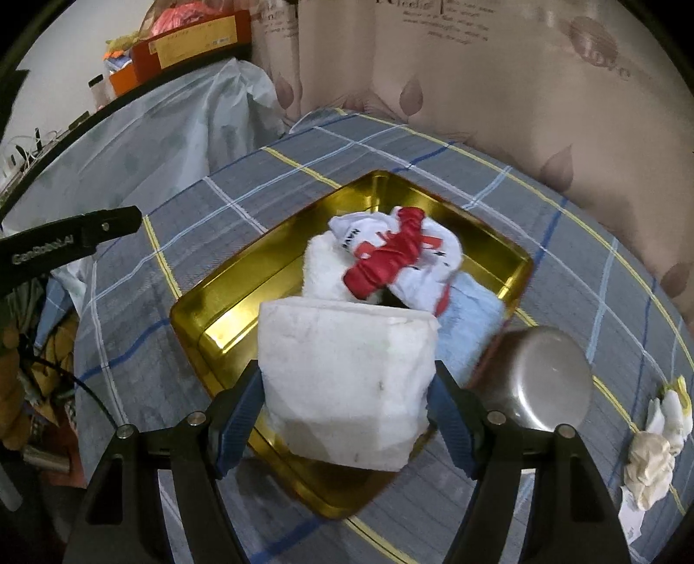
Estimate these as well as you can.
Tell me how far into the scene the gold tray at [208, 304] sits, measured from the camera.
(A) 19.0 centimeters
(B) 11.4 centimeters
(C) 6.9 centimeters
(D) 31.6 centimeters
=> A
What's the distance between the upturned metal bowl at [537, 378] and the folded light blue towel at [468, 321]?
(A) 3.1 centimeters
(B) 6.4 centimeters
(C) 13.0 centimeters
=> B
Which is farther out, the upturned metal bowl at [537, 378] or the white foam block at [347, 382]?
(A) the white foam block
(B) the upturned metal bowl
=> B
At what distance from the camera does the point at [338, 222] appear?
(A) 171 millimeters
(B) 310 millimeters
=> A
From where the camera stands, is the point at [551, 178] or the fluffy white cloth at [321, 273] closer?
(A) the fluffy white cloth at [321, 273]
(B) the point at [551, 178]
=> A
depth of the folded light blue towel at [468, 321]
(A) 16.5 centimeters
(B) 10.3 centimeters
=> A
